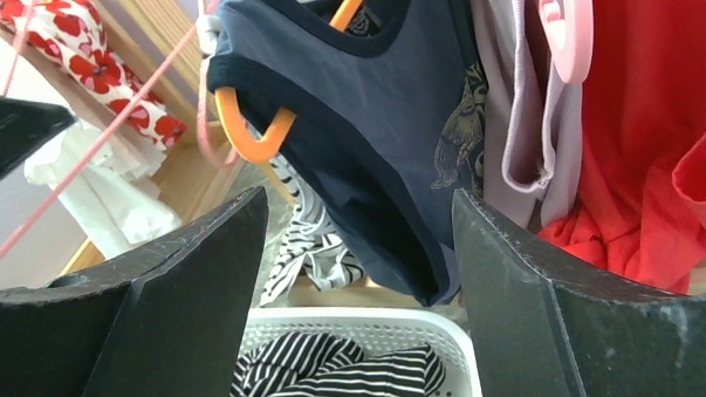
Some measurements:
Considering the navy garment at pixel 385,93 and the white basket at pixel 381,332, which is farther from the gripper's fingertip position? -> the white basket
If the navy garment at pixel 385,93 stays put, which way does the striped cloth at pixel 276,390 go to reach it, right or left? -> right
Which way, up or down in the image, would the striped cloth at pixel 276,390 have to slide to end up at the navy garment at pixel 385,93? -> up
